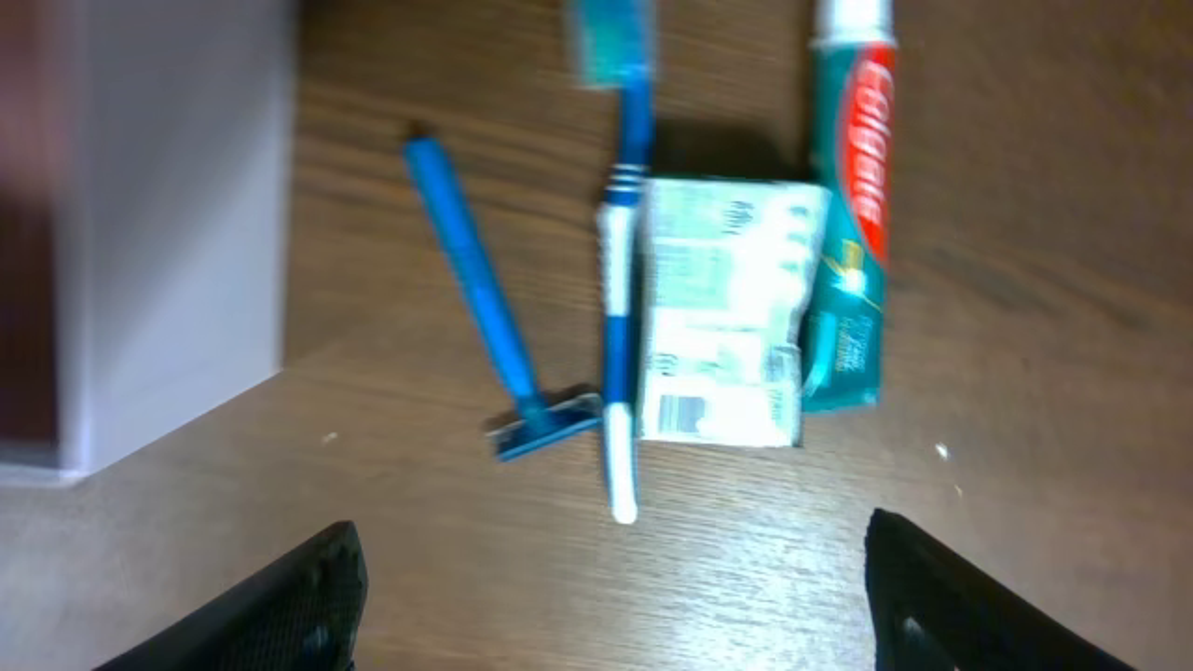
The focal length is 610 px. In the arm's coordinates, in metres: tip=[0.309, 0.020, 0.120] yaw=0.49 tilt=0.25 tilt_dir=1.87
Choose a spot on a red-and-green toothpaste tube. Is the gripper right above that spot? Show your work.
Red-and-green toothpaste tube: at (854, 40)
Spot straight below the gripper: (575, 364)
Offset right in the image: about 0.086 m
Offset up in the image: about 0.107 m
Image right, in the arm's axes = (cos(yaw), sin(yaw)) = (cos(0.49), sin(0.49)) = (0.882, 0.471)
Image up, in the arm's axes = (-sin(yaw), cos(yaw)) = (-0.471, 0.882)
Move = offset right * image right + offset up * image up = 0.086 * (0.882, 0.471) + 0.107 * (-0.471, 0.882) = (0.025, 0.135) m
Target = tip + move = (0.309, 0.020) + (0.025, 0.135) = (0.334, 0.155) m
Distance to move = sqrt(0.025^2 + 0.135^2) = 0.137 m
Lined up (within 0.02 m)? 0.137 >= 0.02, so no
